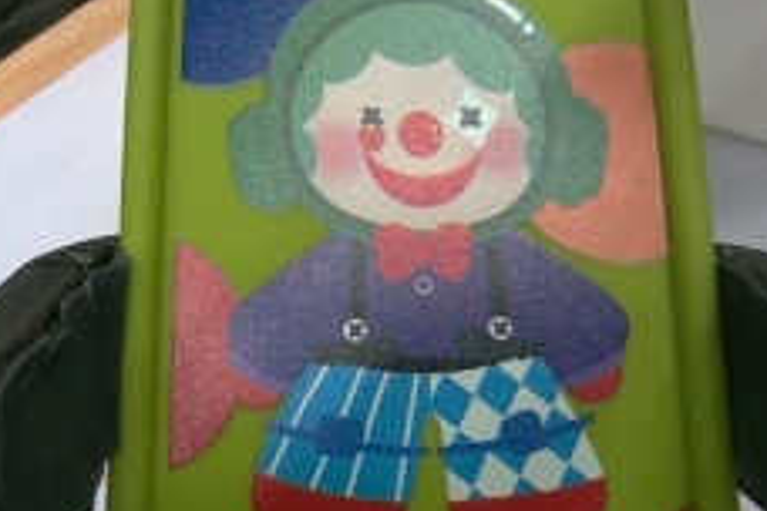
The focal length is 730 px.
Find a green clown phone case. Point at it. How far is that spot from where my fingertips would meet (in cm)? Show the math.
Where the fingertips would meet: at (405, 308), depth ≈ 11.4 cm
Green clown phone case: at (425, 485), depth ≈ 8.3 cm
Forward = object depth - fingertip depth = 8.3 - 11.4 = -3.1 cm
Right of the fingertips ≈ 0.0 cm
Down from the fingertips ≈ 1.8 cm
Total distance = √(forward² + right² + down²) = √((-3.1)² + 0.0² + 1.8²) = 3.6 cm
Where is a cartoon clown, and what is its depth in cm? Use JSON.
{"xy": [425, 132], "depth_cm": 8.9}
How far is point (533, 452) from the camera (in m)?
0.083
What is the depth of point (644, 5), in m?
0.092
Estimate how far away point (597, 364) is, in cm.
8.5
